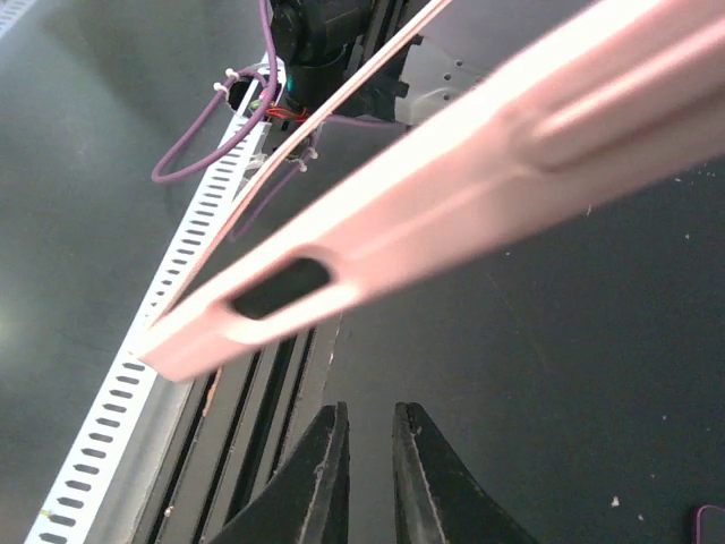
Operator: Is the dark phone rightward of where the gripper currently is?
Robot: Yes
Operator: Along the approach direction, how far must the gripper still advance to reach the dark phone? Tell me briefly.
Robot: Approximately 5.2 inches.
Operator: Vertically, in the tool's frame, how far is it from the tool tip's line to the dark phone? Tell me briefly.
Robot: Around 8.4 inches down, I think.
